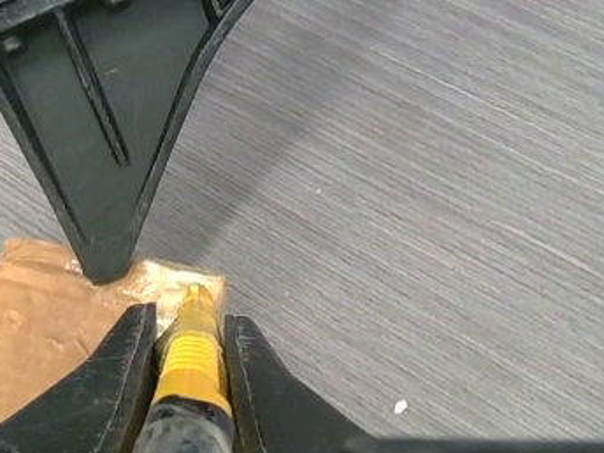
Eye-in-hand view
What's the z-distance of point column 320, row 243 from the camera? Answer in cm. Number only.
29.0
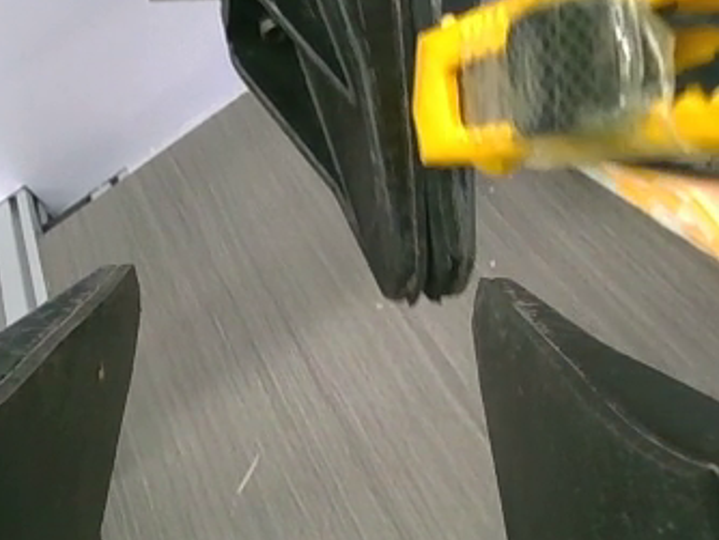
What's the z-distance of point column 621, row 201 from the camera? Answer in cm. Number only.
48.9
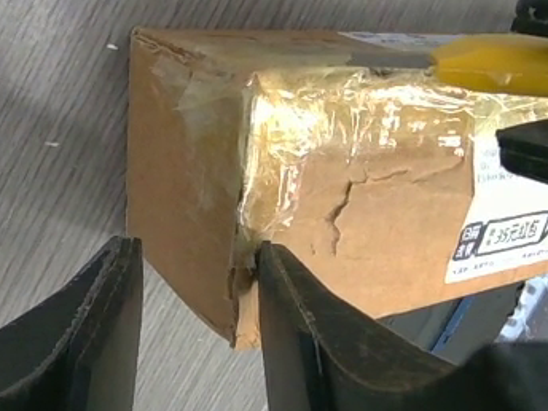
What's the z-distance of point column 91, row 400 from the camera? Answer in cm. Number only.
7.8
